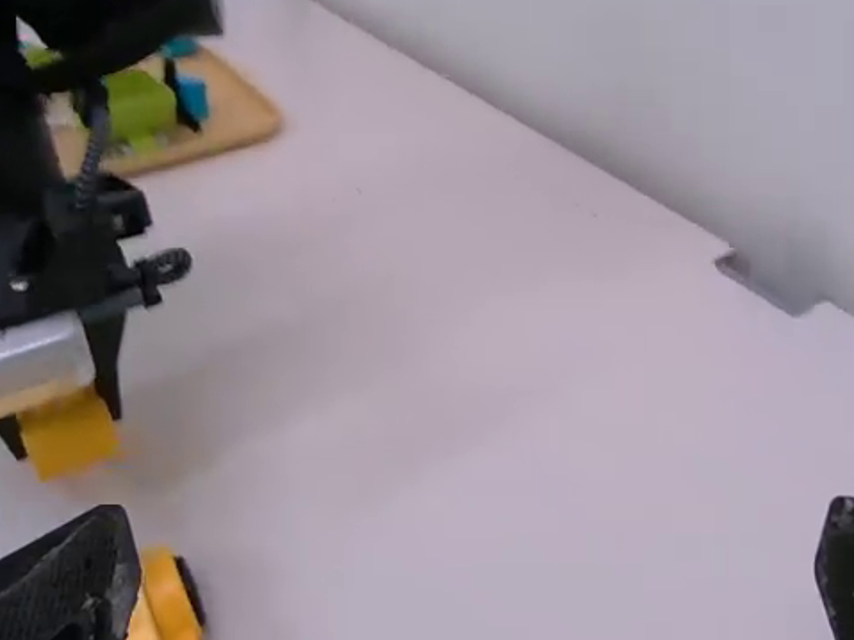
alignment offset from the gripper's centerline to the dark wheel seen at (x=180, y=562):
11.2 cm to the left, 13.5 cm down
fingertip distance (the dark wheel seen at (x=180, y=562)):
21.1 cm
